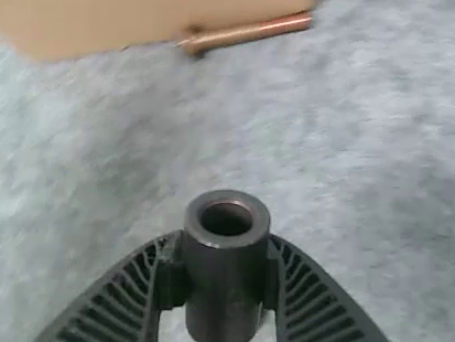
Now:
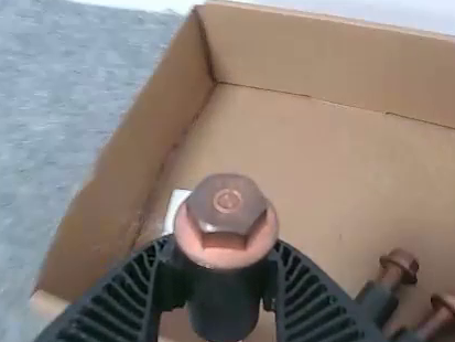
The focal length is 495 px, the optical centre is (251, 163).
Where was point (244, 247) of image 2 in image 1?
moved
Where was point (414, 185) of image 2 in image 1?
out of view
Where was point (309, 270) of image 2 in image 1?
on the gripper
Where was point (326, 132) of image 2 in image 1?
out of view
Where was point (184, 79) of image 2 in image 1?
out of view
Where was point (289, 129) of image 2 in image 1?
out of view
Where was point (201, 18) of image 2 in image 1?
out of view
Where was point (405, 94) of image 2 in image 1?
out of view
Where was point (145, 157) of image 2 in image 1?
out of view
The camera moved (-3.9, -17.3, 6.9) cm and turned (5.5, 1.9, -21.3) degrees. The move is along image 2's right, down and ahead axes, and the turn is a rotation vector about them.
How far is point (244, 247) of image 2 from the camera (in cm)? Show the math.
In image 1: it moved, so can't triangulate
Estimated depth ≈ 10.9 cm
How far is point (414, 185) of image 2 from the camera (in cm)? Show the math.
In image 1: out of view, so can't triangulate
Estimated depth ≈ 28.8 cm
